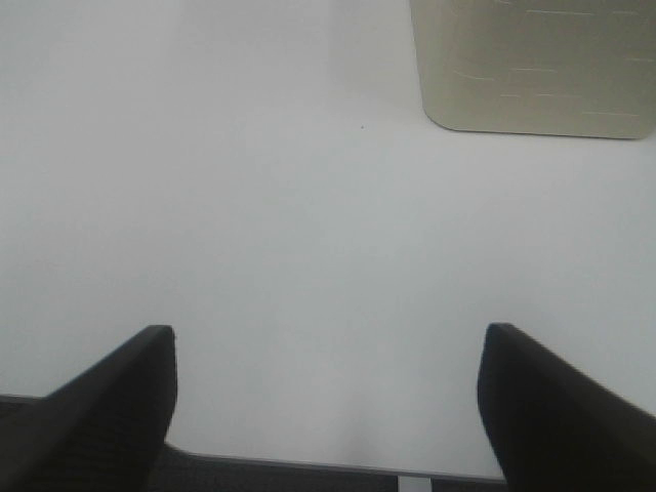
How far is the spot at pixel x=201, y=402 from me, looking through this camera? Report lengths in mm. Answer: 326
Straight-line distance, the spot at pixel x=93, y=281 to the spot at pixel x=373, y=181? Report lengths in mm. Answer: 227
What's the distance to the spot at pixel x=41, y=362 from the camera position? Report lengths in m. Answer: 0.331
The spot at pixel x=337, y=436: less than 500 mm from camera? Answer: Yep.
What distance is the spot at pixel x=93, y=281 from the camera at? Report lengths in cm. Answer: 36.5
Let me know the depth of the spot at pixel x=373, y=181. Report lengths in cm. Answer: 43.0
